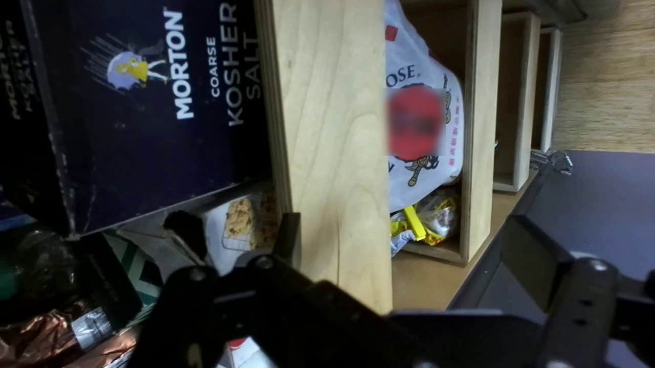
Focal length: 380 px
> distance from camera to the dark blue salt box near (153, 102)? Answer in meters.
0.17 m.
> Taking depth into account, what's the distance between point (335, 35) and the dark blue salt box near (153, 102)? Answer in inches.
4 in.
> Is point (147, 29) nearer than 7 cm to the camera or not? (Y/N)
N.
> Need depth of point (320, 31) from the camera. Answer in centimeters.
19 cm.
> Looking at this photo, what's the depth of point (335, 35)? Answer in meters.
0.20 m.
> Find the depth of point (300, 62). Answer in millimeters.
181 mm.
